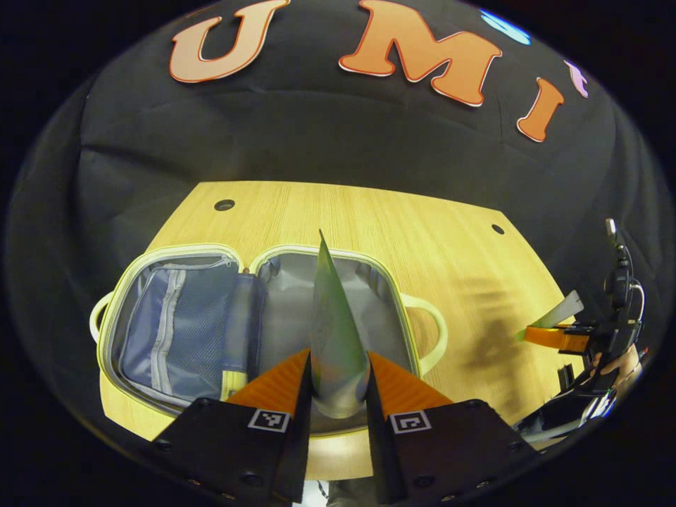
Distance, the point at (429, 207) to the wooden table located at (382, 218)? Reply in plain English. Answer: My estimate is 211 mm.
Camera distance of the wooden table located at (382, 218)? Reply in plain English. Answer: About 587 mm from the camera.
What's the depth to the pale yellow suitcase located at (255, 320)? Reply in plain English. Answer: Close to 280 mm.
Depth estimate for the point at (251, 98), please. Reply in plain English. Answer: 393 mm or so.
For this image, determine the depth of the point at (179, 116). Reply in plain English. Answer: Maybe 375 mm.
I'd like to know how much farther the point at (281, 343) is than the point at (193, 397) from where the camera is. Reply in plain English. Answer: The gap is 115 mm.
